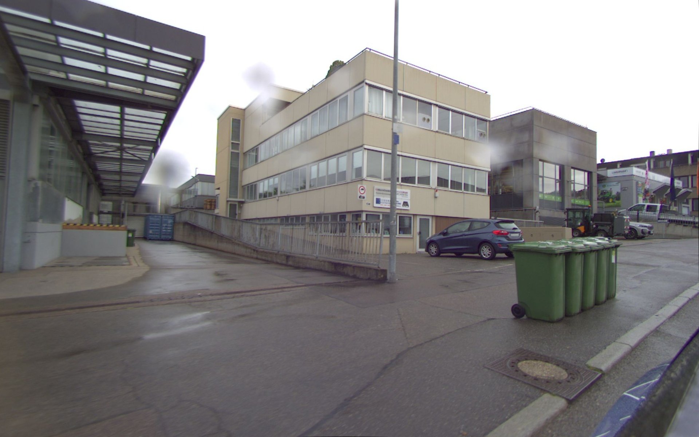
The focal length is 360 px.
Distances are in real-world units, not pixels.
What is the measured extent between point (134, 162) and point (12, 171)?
1195 centimetres

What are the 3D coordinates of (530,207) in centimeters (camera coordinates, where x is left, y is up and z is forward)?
(-1357, 46, 2643)

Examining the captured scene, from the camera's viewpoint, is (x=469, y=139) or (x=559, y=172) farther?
(x=559, y=172)

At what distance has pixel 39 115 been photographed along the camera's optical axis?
9.30m

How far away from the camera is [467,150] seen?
22303 mm

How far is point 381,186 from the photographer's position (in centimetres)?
1871

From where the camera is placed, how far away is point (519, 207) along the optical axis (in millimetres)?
27147

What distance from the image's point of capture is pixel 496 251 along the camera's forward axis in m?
12.5

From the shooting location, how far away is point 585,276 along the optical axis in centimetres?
562

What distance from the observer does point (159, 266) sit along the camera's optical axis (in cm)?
1047

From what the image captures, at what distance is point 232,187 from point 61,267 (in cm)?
2697

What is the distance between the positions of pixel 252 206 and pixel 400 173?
58.4 ft

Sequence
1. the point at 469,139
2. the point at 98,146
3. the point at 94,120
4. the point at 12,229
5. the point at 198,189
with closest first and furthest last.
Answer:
1. the point at 12,229
2. the point at 94,120
3. the point at 98,146
4. the point at 469,139
5. the point at 198,189

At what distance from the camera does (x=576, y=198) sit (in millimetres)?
29711

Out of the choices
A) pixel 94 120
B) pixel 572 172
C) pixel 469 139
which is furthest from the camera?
pixel 572 172

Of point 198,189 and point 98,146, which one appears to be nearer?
point 98,146

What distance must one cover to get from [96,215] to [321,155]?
922 inches

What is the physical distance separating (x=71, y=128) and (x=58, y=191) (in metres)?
3.40

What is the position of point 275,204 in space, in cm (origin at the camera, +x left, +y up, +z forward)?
(547, 77, 2830)

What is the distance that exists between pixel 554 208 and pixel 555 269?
2609cm

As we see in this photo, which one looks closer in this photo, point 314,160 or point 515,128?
point 314,160

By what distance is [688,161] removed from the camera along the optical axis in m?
52.0

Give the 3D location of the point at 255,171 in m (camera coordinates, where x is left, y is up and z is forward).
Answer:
(8.16, 3.77, 32.86)
